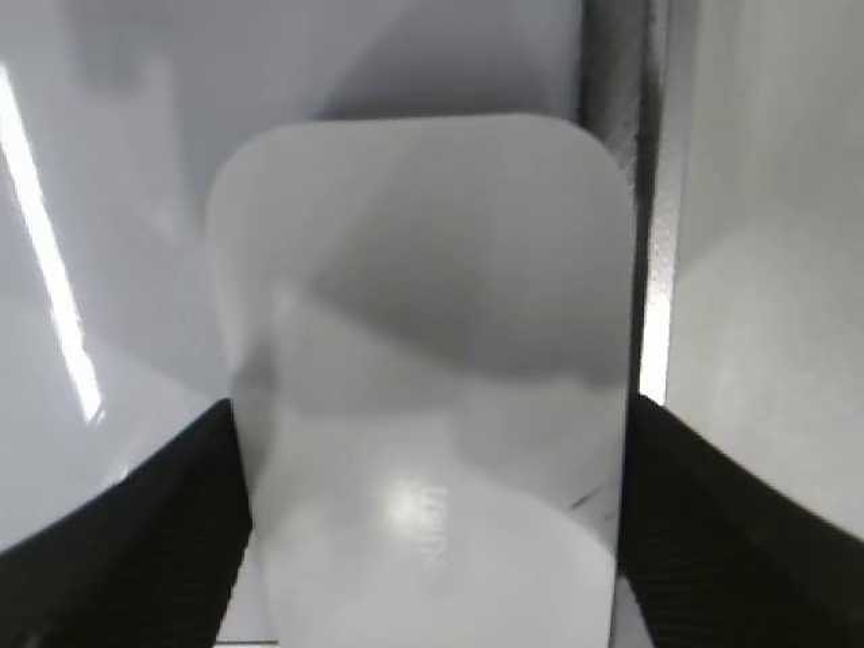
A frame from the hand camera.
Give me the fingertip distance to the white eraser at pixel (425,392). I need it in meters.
~0.021 m

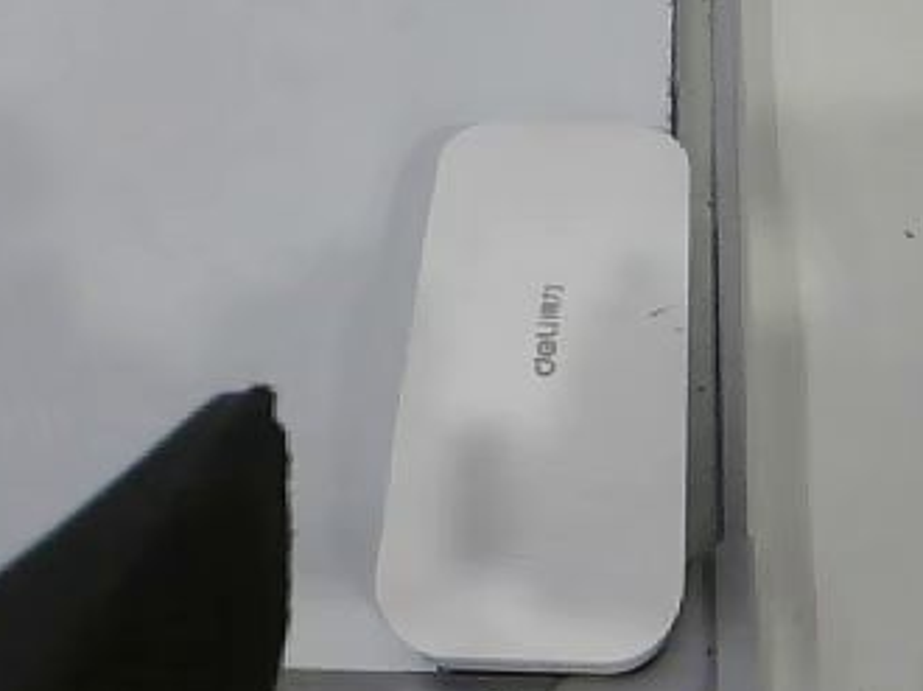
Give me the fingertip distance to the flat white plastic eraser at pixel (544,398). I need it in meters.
~0.166 m

